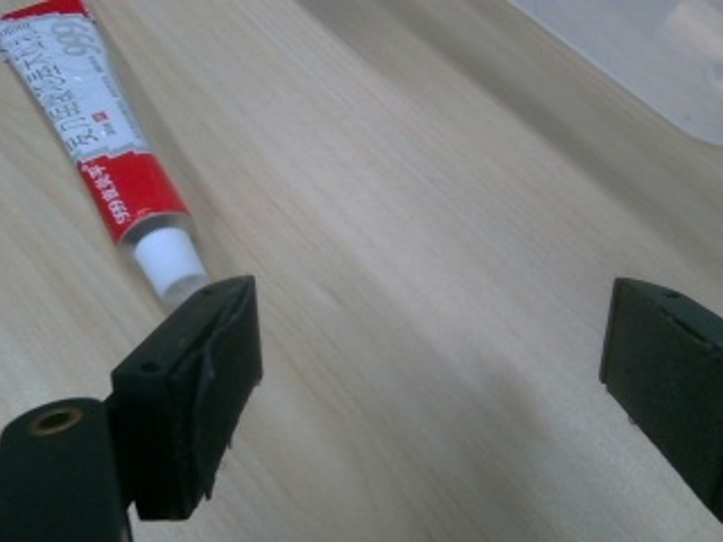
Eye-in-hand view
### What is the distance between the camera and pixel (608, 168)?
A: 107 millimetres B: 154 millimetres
B: 154 millimetres

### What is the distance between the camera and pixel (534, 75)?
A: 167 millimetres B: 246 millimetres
A: 167 millimetres

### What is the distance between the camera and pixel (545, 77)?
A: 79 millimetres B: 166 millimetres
B: 166 millimetres

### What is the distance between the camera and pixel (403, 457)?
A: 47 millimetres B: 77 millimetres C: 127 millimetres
C: 127 millimetres

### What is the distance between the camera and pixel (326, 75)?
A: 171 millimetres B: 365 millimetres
A: 171 millimetres

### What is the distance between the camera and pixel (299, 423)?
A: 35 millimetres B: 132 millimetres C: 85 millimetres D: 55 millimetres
B: 132 millimetres

